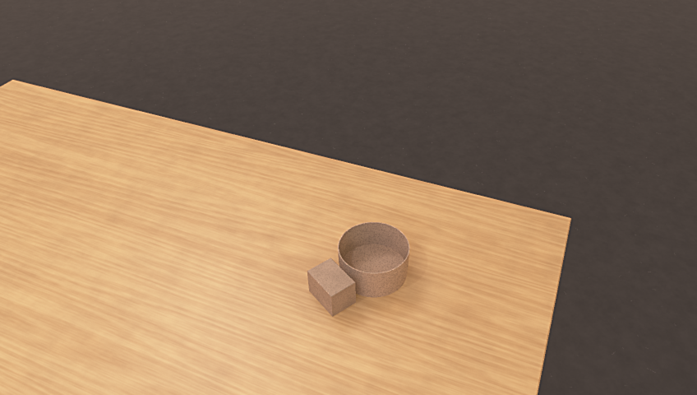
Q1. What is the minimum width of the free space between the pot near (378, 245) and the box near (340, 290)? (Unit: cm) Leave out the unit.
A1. 0.7

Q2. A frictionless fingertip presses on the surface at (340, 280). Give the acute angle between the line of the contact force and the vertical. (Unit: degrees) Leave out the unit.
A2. 0

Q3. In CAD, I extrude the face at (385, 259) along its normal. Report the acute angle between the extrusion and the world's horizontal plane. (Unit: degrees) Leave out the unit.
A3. 90

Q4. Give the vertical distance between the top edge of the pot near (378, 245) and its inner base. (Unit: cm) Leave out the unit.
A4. 5.5

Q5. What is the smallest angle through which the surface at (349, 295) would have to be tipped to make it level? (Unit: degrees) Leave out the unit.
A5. 90

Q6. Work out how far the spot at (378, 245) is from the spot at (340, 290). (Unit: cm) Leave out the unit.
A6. 16.7

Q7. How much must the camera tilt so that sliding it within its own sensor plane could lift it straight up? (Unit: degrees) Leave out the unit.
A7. 41

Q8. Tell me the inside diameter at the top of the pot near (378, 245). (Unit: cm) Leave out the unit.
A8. 12.1

